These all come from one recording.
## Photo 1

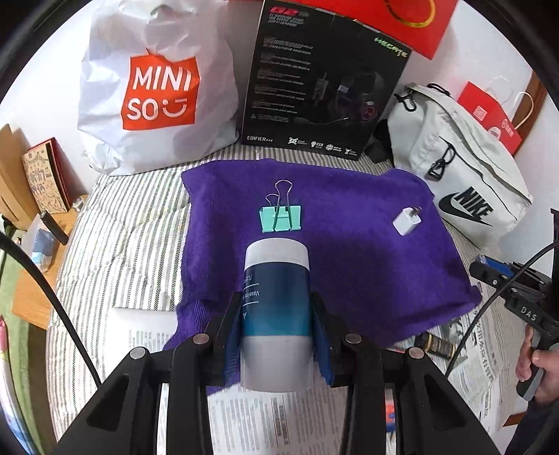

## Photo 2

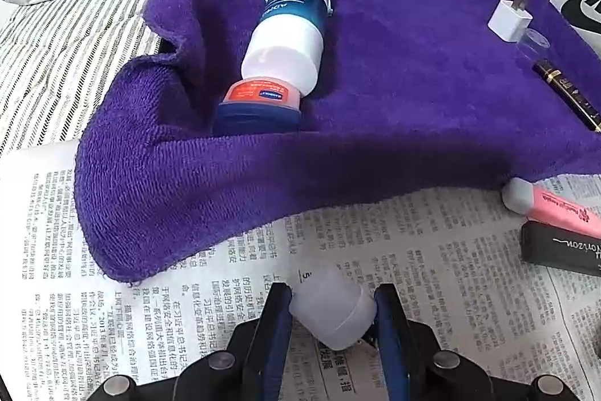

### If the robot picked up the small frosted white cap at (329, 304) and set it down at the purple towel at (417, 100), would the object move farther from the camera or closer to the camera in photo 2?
farther

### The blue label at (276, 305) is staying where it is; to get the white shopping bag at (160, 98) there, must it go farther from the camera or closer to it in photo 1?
closer

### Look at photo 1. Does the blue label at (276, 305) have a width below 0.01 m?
no

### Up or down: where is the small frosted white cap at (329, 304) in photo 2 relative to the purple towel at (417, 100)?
down

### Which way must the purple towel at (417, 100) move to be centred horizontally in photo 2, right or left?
left

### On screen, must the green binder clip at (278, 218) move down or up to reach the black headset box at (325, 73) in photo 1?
up

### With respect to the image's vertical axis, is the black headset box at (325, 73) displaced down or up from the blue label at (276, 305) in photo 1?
up

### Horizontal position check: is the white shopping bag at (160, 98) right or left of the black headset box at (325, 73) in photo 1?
left

